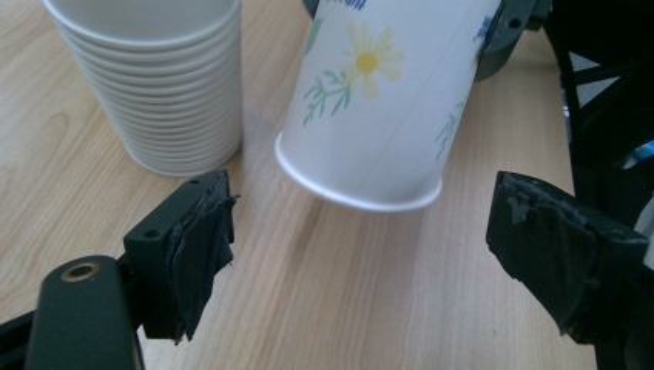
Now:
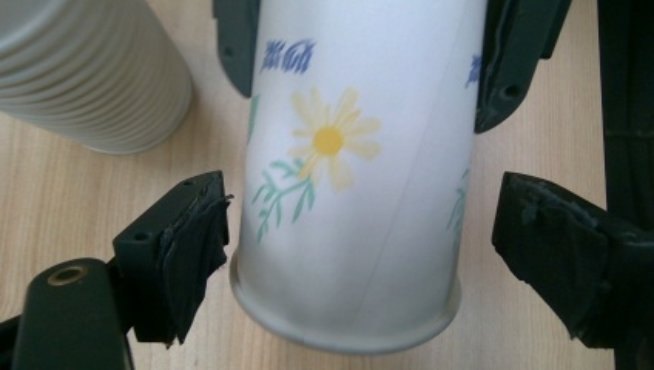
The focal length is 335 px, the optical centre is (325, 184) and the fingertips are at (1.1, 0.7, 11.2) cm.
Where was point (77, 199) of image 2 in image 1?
[108, 202]
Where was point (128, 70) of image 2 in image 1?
[213, 98]
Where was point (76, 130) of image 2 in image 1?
[140, 132]
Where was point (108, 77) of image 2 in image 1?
[198, 96]
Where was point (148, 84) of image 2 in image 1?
[219, 117]
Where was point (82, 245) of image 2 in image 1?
[95, 243]
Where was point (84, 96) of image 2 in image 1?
[168, 105]
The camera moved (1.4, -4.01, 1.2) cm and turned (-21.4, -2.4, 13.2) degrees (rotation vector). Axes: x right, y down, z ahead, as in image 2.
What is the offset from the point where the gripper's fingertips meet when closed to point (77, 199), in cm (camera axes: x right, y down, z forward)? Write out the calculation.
Same point in image 1: (108, 202)
Lens distortion: small
With the camera's turn undone = (108, 202) rotated by (21.4, 2.4, -13.2) degrees = (118, 125)
Parallax in y = 125 - 199 = -74 px
Pixels from centre = 125 - 184 = -59 px
Depth = (focal length * move down - pixels from centre * move ahead) / parallax = (335 * (-4.01) - (-59) * 1.2) / (-74) = (-1343.35 - (-70.8)) / (-74) = -1272.55 / (-74) = 17.2 cm
Right of the camera = (x - centre x) * depth / focal length = (77 - 325) * 17.2 / 335 = -12.7 cm
Down from the camera = (y - centre y) * depth / focal length = (199 - 184) * 17.2 / 335 = 0.8 cm
Offset = (right, down, depth) - fingertips = (-12.7, 0.8, 17.2) - (1.1, 0.7, 11.2) = (-13.8, 0.1, 6.0) cm
Between the fingers? no
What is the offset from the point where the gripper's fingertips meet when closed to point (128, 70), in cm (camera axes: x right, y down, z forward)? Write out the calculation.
Same point in image 1: (213, 98)
Lens distortion: small
With the camera's turn undone = (213, 98) rotated by (21.4, 2.4, -13.2) degrees = (176, -20)
Parallax in y = -20 - 70 = -90 px
Pixels from centre = -20 - 184 = -204 px
Depth = (focal length * move down - pixels from centre * move ahead) / parallax = (335 * (-4.01) - (-204) * 1.2) / (-90) = (-1343.35 - (-244.8)) / (-90) = -1098.55 / (-90) = 12.2 cm
Right of the camera = (x - centre x) * depth / focal length = (128 - 325) * 12.2 / 335 = -7.2 cm
Down from the camera = (y - centre y) * depth / focal length = (70 - 184) * 12.2 / 335 = -4.2 cm
Offset = (right, down, depth) - fingertips = (-7.2, -4.2, 12.2) - (1.1, 0.7, 11.2) = (-8.3, -4.9, 1.0) cm
Between the fingers? no
